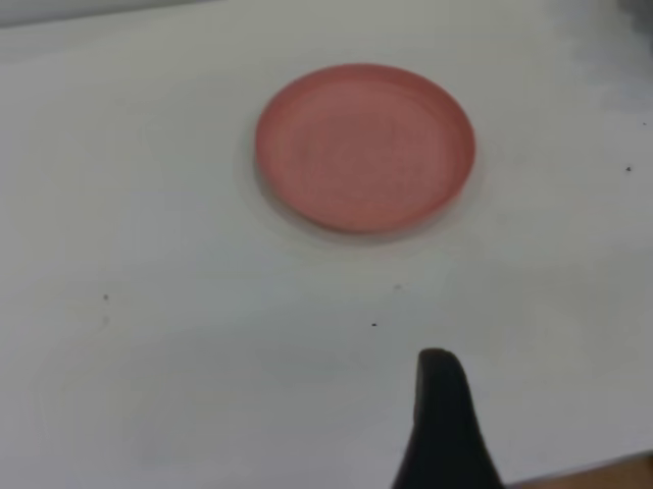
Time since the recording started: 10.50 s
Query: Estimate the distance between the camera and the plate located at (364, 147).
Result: 22.6 inches
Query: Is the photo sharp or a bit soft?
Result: The photo looks a bit soft and slightly blurry.
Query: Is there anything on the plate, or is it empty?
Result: The plate is empty.
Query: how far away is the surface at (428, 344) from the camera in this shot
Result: 18.7 inches
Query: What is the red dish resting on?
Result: A white tabletop
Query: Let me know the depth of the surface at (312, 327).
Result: 19.0 inches
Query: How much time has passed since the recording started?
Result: 10.50 s have passed since the recording started.
